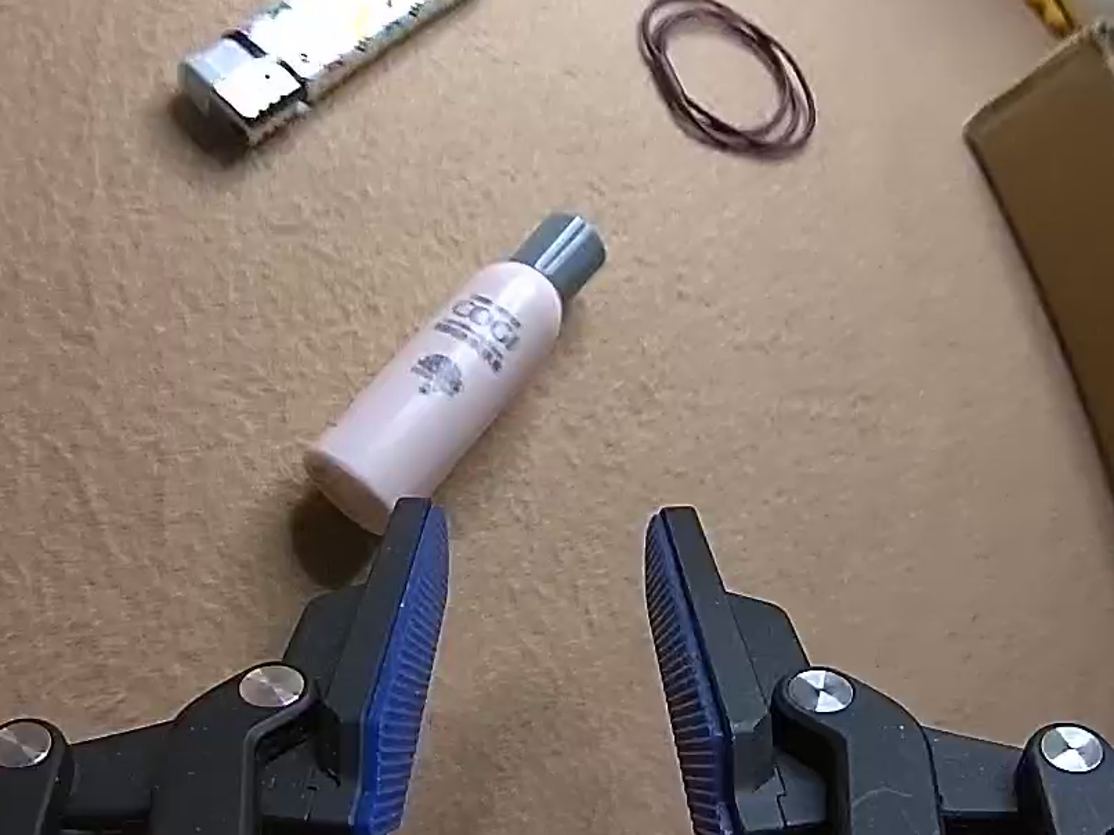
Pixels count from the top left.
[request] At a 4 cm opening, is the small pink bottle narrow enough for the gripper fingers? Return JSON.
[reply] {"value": true}
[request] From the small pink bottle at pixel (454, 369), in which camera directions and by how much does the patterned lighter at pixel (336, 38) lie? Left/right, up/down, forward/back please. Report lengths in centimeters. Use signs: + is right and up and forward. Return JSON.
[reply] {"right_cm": -2.9, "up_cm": 6.7, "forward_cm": 2.7}
